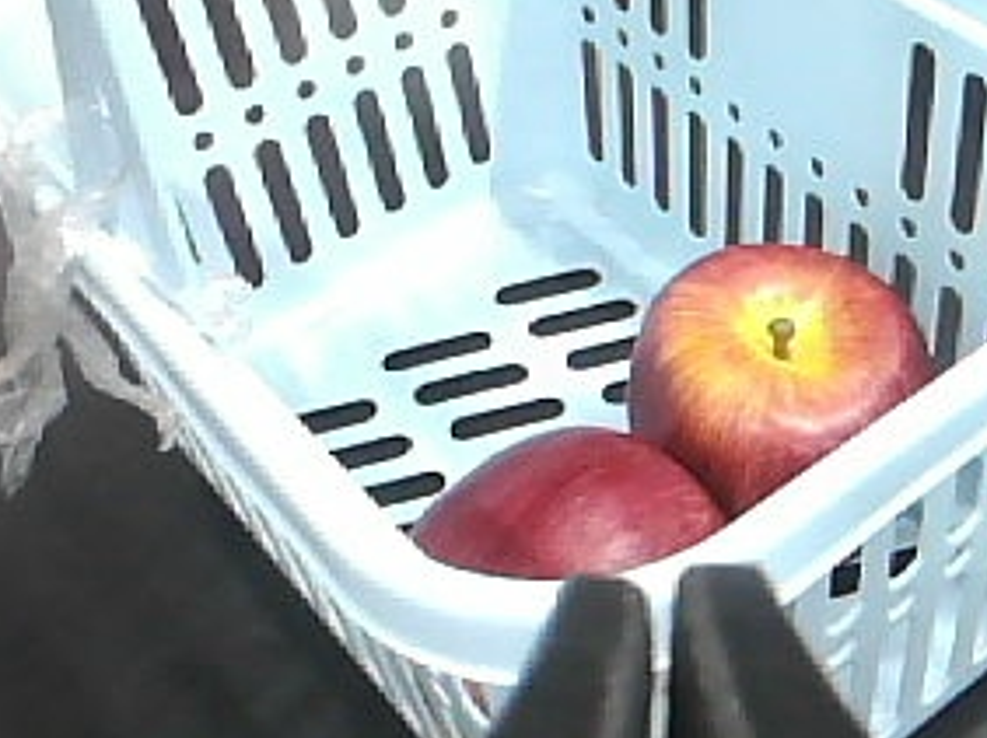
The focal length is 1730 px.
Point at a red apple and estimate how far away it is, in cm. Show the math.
Pixel: (579, 501)
Edge pixels: (416, 521), (701, 486)
Span in the image = sqrt((701 - 416)^2 + (521 - 486)^2) = 287 px
Physical span: about 6.2 cm
Depth = focal length * physical span / span in the image = 1730 * 6.2 / 287 = 37.4 cm
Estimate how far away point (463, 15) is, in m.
0.510
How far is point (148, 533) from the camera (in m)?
0.476
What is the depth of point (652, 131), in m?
0.500
